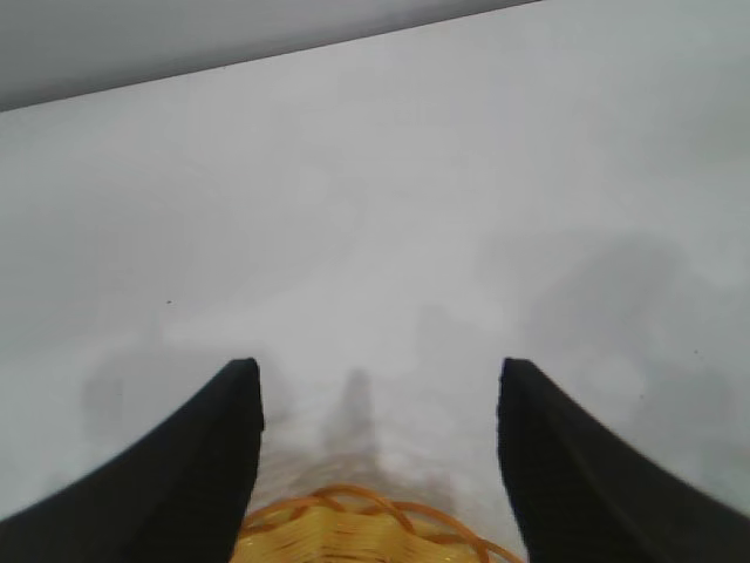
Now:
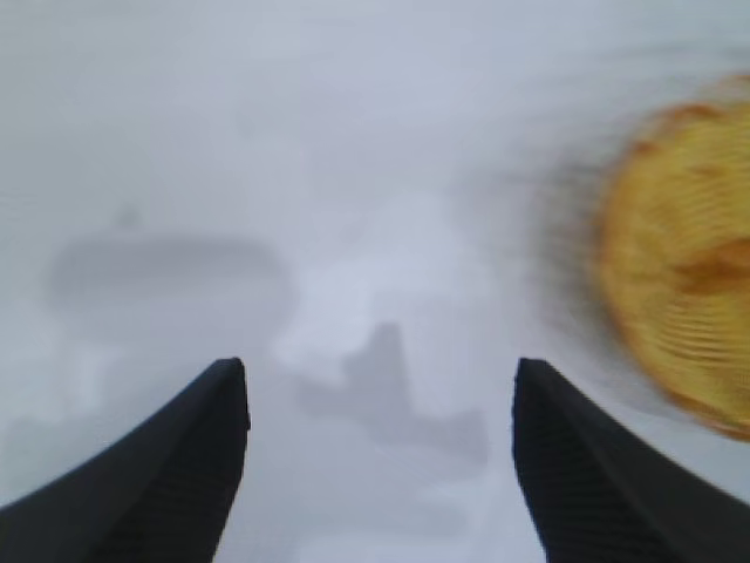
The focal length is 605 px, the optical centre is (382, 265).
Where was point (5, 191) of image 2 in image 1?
out of view
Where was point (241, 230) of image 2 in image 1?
out of view
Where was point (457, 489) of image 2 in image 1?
out of view
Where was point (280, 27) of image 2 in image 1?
out of view
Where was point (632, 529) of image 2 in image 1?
on the gripper
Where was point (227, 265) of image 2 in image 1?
out of view
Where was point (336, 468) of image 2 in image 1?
out of view
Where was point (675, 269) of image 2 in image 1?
out of view
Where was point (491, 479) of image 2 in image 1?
out of view
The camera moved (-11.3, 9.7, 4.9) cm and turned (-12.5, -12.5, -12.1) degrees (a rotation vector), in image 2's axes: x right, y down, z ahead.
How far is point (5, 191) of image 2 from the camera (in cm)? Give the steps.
In image 1: out of view, so can't triangulate
Depth ≈ 20.1 cm
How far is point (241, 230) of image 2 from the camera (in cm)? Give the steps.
In image 1: out of view, so can't triangulate
Depth ≈ 19.6 cm
